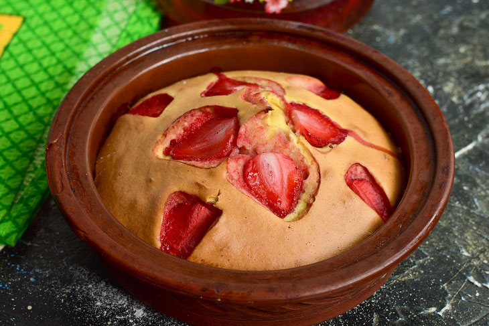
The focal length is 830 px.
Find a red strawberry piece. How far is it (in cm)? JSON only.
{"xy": [207, 140], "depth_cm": 46.8}
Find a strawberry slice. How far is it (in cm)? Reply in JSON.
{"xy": [202, 136], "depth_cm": 47.2}
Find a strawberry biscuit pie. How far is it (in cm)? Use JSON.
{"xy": [250, 170], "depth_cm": 45.4}
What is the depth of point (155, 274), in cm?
41.1
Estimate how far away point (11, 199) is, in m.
0.512
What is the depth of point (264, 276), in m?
0.413
